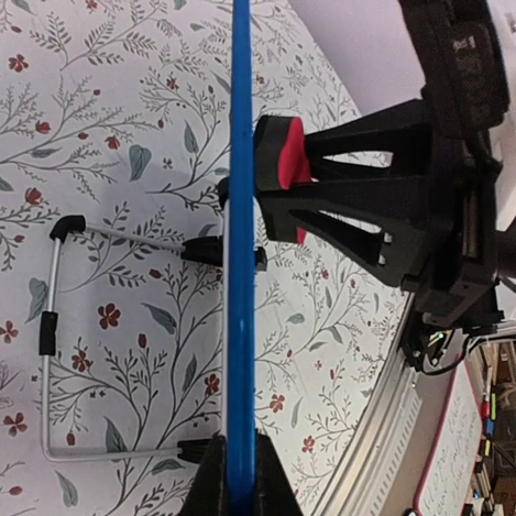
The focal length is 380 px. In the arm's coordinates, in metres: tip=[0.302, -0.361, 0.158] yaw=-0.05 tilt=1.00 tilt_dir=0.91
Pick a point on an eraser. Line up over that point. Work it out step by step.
Eraser: at (283, 154)
Spot straight below the gripper: (73, 402)
Error right in the picture ≈ 0.032 m
Error up in the picture ≈ 0.111 m
Picture right, in the arm's axes = (cos(yaw), sin(yaw)) = (cos(-0.05), sin(-0.05)) = (0.999, -0.050)
Picture up, in the arm's axes = (-sin(yaw), cos(yaw)) = (0.050, 0.999)
Move = error right × picture right + error up × picture up = 0.032 × (0.999, -0.050) + 0.111 × (0.050, 0.999) = (0.038, 0.109) m
Goal = tip + move = (0.302, -0.361) + (0.038, 0.109) = (0.340, -0.252) m
Length of the move = √(0.038² + 0.109²) = 0.115 m
Lined up before the move (within 0.02 m)? 0.115 ≥ 0.02, so no
